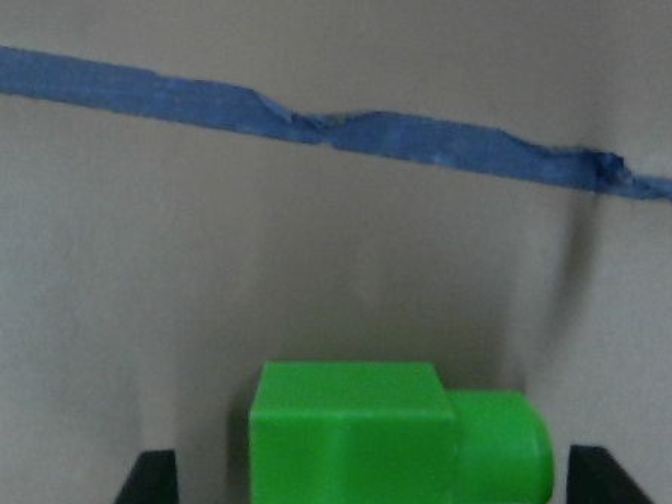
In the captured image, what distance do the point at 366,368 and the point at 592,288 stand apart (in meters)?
0.06

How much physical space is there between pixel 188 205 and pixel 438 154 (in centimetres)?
5.7

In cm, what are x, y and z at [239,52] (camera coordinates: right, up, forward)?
(-2.1, 4.4, 15.3)

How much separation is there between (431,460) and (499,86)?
80mm

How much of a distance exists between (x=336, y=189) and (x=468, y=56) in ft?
0.14

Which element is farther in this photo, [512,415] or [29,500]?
[29,500]

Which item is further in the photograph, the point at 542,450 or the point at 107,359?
the point at 107,359

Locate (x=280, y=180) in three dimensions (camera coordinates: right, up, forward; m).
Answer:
(-0.013, 0.016, 0.157)

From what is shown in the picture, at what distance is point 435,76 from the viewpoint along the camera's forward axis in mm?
154

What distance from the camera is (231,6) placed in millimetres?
152

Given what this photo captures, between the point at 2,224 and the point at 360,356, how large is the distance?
0.285 ft

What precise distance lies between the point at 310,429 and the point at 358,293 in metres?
0.04

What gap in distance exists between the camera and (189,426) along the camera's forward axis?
0.17 meters

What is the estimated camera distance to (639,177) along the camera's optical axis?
157 millimetres

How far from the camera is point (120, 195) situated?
6.18 inches

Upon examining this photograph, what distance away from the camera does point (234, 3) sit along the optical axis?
0.497 feet

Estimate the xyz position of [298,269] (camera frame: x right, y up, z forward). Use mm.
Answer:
(-9, -4, 160)

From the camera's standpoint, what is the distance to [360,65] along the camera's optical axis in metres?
0.15

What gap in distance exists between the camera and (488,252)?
0.523 feet

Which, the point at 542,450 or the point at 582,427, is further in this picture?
the point at 582,427

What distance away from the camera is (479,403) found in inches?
5.70
